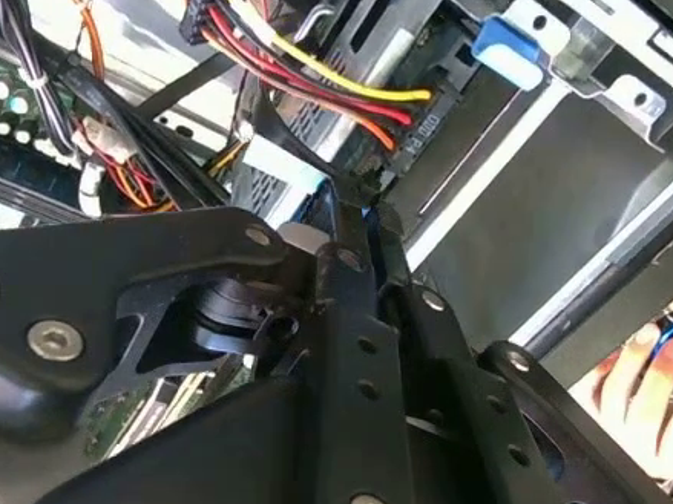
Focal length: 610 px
> What's the depth of the spot at (380,501) in this frame? (Unit: centimetres) Round it. Answer in JSON.
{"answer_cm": 7}
> Between the spot at (275,461) and the spot at (262,225), which is nearer the lens? Answer in JSON.
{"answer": "spot at (275,461)"}
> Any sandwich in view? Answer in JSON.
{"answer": false}
